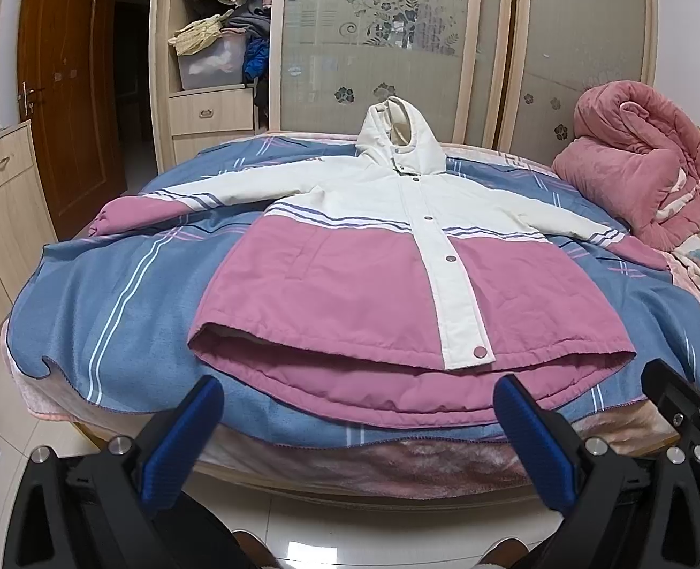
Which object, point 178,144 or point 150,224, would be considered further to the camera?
point 178,144

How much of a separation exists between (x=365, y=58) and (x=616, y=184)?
102.7 centimetres

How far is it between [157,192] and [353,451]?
0.611 meters

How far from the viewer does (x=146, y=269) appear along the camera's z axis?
1.339 feet

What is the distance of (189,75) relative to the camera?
1.170 m

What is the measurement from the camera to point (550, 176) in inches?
39.21

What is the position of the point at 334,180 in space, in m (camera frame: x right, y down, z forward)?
(-0.033, -0.218, 0.664)

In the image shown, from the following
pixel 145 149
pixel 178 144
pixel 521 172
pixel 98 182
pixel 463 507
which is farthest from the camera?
pixel 145 149

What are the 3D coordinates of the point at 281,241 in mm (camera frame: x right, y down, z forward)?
(-96, -61, 453)

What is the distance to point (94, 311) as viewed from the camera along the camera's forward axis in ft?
1.106

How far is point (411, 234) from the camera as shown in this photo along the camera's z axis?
1.739ft

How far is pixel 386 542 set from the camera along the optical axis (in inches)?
21.74

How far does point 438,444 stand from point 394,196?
1.622 ft

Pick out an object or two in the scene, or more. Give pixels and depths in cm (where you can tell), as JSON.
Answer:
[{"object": "rolled pink quilt", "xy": [646, 168]}, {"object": "wardrobe", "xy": [389, 34], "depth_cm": 101.5}, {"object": "blue striped blanket", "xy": [105, 296], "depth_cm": 35.8}, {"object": "large hooded jacket", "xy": [357, 286], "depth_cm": 38.2}]

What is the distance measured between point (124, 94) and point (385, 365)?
10.620 feet

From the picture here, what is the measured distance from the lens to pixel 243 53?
111.3 cm

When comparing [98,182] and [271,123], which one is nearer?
[271,123]

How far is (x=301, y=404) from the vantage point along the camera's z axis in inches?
12.16
